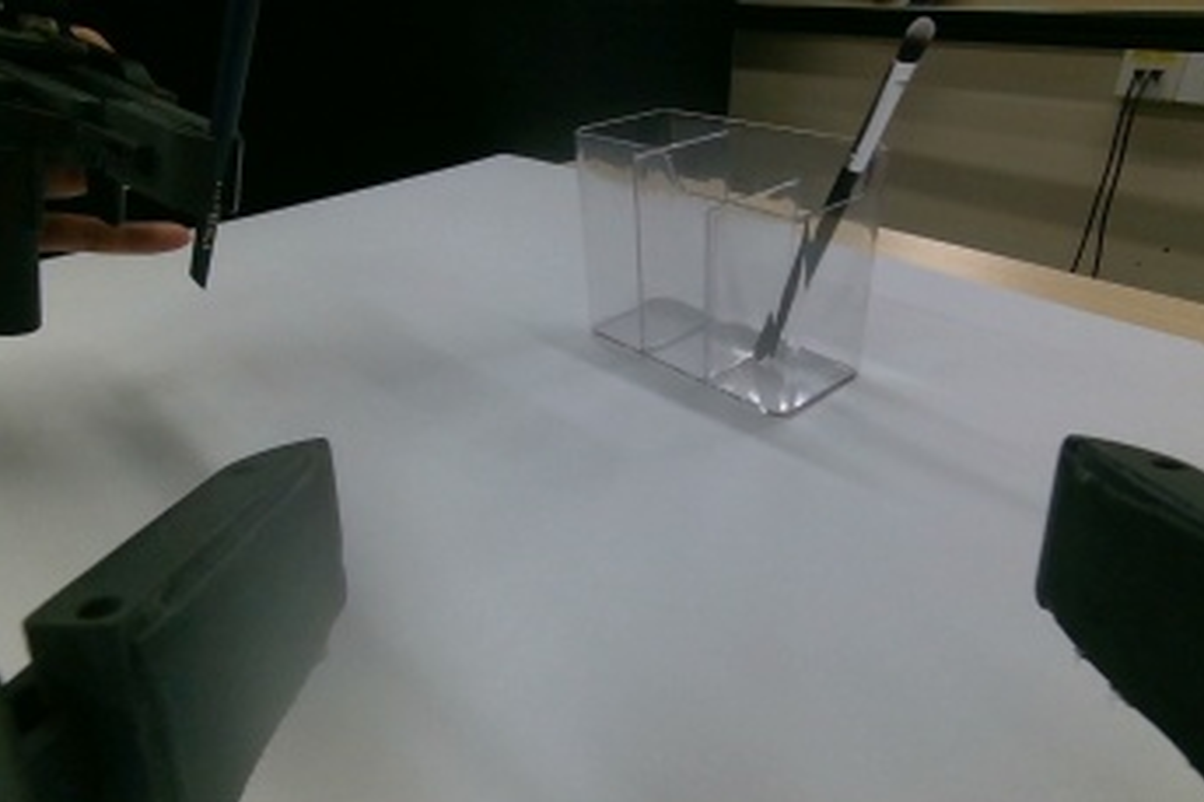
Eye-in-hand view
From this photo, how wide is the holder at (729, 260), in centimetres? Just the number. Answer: 13.0
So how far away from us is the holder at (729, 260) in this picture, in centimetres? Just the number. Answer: 29.7
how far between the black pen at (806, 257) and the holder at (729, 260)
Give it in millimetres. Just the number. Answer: 32
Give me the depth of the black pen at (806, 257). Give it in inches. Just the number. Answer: 10.9
